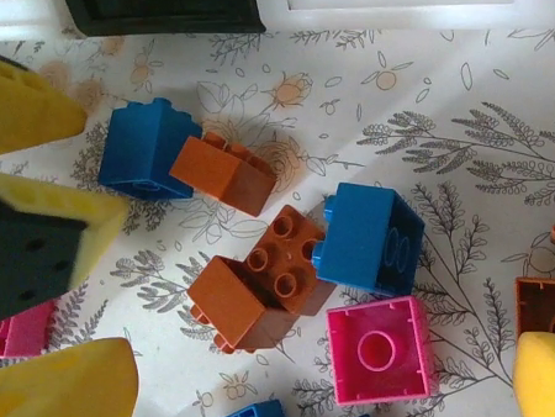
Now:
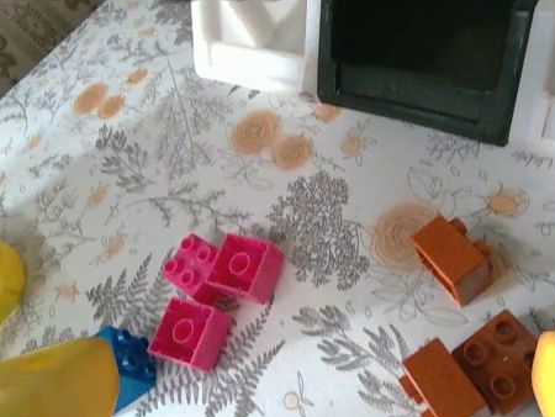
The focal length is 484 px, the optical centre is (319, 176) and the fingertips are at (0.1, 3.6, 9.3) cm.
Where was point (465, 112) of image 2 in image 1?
[215, 4]
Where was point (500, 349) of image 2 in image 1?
[281, 248]
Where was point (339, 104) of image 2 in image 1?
[116, 32]
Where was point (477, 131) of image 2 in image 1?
[234, 21]
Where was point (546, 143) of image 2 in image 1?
[300, 15]
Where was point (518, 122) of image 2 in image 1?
[263, 0]
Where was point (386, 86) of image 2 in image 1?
out of view
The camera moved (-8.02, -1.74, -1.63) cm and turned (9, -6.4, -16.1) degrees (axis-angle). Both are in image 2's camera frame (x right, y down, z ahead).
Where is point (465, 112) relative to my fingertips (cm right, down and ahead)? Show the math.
Same point in image 1: (215, 4)
Lens distortion: small
With the camera's turn undone = (215, 4) rotated by (-9, 6.4, 16.1) degrees = (311, 73)
Disparity in x = 311 - 465 = -154 px
Pixels from centre = 311 - 319 = -8 px
Depth = (focal length * move right - pixels from centre * move ahead) / disparity = (484 * (-8.02) - (-8) * (-1.63)) / (-154) = (-3881.68 - 13.04) / (-154) = -3894.72 / (-154) = 25.3 cm
Right of the camera = (x - centre x) * depth / focal length = (465 - 319) * 25.3 / 484 = 7.6 cm
Down from the camera = (y - centre y) * depth / focal length = (112 - 176) * 25.3 / 484 = -3.3 cm
From the fingertips = (right, down, depth) - fingertips = (7.6, -3.3, 25.3) - (0.1, 3.6, 9.3) = (7.5, -6.9, 16.0) cm
Is that point where the fingertips would close? no
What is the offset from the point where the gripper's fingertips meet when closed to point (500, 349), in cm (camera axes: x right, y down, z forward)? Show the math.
Same point in image 1: (281, 248)
Lens distortion: small
With the camera's turn undone = (281, 248) rotated by (-9, 6.4, 16.1) degrees = (304, 320)
Disparity in x = 304 - 500 = -196 px
Pixels from centre = 304 - 319 = -15 px
Depth = (focal length * move right - pixels from centre * move ahead) / disparity = (484 * (-8.02) - (-15) * (-1.63)) / (-196) = (-3881.68 - 24.45) / (-196) = -3906.13 / (-196) = 19.9 cm
Right of the camera = (x - centre x) * depth / focal length = (500 - 319) * 19.9 / 484 = 7.4 cm
Down from the camera = (y - centre y) * depth / focal length = (349 - 176) * 19.9 / 484 = 7.1 cm
From the fingertips = (right, down, depth) - fingertips = (7.4, 7.1, 19.9) - (0.1, 3.6, 9.3) = (7.3, 3.5, 10.6) cm
Is that point where the fingertips would close? no
